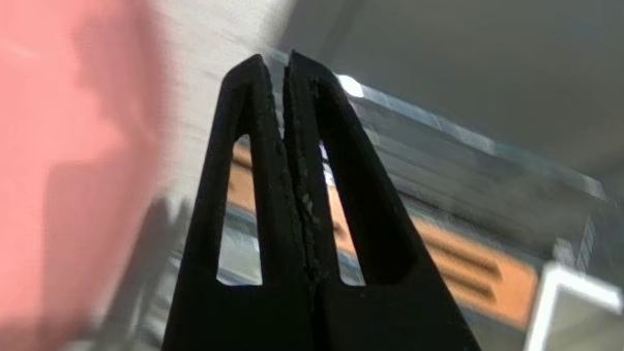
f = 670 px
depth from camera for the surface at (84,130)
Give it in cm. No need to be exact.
22 cm

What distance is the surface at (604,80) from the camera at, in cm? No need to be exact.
64 cm

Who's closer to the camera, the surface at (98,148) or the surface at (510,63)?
The surface at (98,148)

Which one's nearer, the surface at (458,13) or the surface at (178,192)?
The surface at (178,192)

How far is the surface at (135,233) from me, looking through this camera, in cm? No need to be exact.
19 cm

